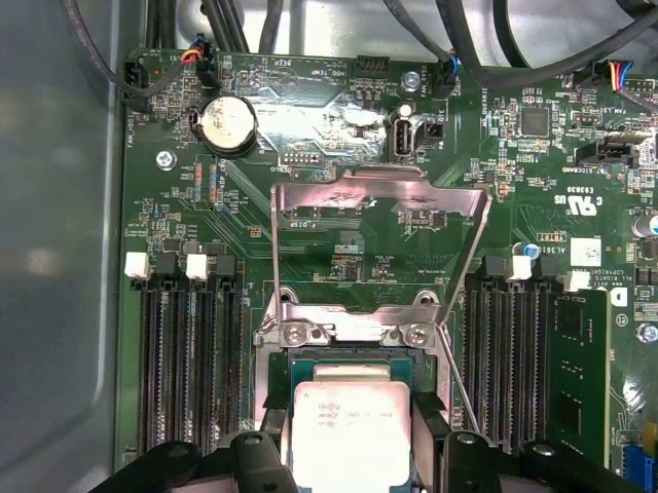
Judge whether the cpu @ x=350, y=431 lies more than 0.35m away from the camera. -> no
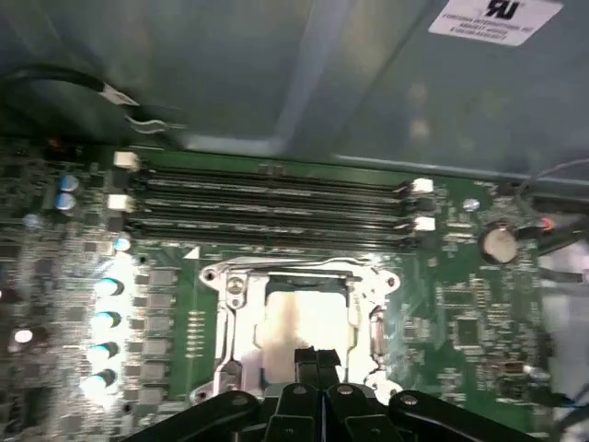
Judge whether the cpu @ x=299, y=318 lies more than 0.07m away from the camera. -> yes
